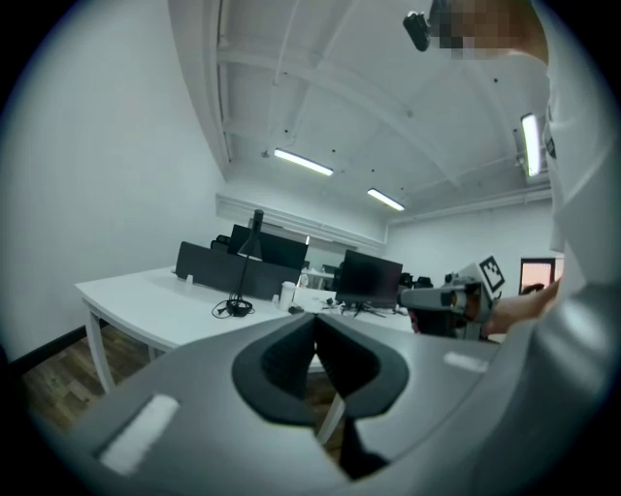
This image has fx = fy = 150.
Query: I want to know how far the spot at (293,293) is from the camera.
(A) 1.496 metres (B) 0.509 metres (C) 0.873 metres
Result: (C) 0.873 metres
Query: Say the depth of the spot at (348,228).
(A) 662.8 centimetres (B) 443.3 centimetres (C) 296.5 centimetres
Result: (B) 443.3 centimetres
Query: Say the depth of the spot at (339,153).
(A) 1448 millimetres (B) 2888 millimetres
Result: (B) 2888 millimetres
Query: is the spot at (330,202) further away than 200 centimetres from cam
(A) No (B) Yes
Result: (B) Yes
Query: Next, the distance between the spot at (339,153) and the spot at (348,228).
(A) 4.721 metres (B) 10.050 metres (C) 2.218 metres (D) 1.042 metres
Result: (C) 2.218 metres
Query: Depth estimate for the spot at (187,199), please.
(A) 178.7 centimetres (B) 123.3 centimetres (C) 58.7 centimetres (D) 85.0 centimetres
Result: (A) 178.7 centimetres
